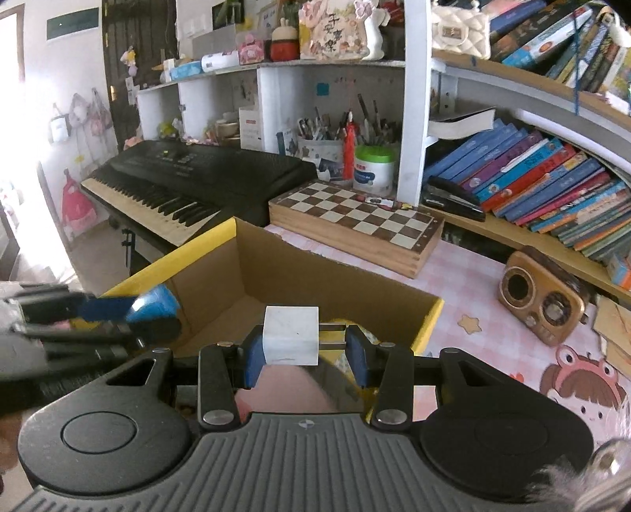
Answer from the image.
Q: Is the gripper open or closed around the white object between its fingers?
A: Partly open, around the object.
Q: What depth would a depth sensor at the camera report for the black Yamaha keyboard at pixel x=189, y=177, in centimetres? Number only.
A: 66.9
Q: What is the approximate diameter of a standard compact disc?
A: A standard compact disc is approximately 12 centimetres in diameter.
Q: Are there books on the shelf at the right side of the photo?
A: Yes, there are.
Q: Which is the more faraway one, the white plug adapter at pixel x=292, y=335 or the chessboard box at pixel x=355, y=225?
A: chessboard box
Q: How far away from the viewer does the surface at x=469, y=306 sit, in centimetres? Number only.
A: 36.0
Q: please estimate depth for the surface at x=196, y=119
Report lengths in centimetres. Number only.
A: 93.1
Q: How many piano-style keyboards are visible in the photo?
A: One keyboard.
